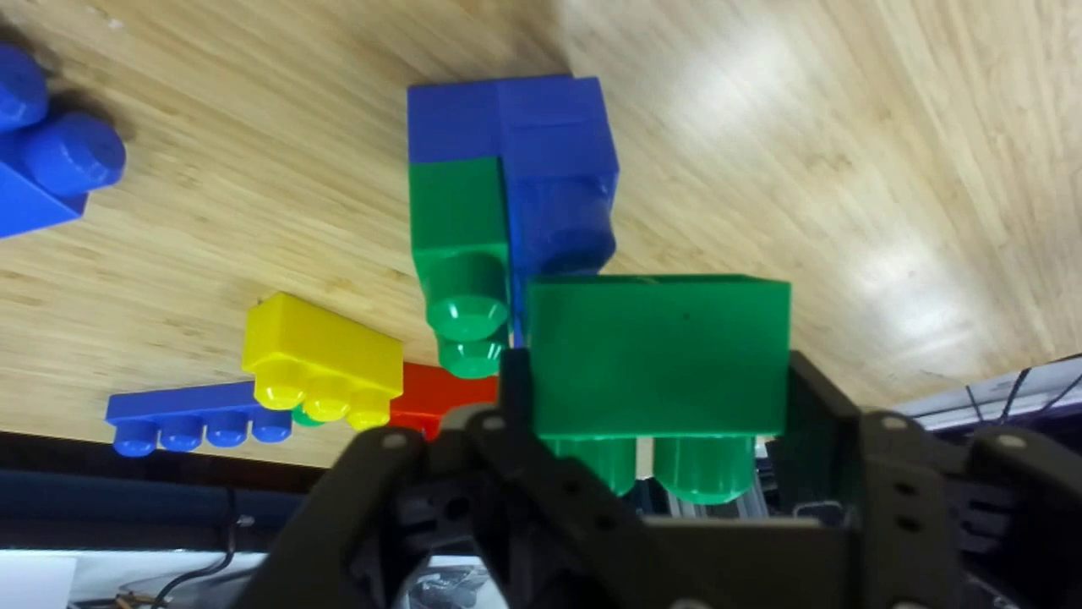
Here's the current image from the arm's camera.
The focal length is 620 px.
Taking the top-left corner as the origin, which would have the minimum y pixel coordinate, the blue brick seen at (x=166, y=415) or the green lego seen at (x=456, y=189)?
(a) the blue brick (b) the green lego
(b) the green lego
If the green lego seen at (x=456, y=189) were picked up and set down right beside the blue brick seen at (x=166, y=415), would it have moved mostly toward the camera or away from the camera?
(a) away from the camera (b) toward the camera
(a) away from the camera
Is it accurate to tell a viewer of this photo that the blue brick seen at (x=166, y=415) sits on the right side of the green lego seen at (x=456, y=189)?
(a) no (b) yes
(a) no
Moving sideways at a steady speed, the blue brick seen at (x=166, y=415) would exit the picture slowest by heading which way, right or left?
(a) left (b) right
(b) right
If the photo were rotated 90 degrees clockwise, which would be further right: the blue brick seen at (x=166, y=415) or the green lego seen at (x=456, y=189)?
(a) the blue brick (b) the green lego
(b) the green lego
To make 'the green lego seen at (x=456, y=189) is ___ the camera than the blue brick seen at (x=166, y=415)' true, which would you put in the blank, farther from or closer to?
(a) closer to (b) farther from
(a) closer to
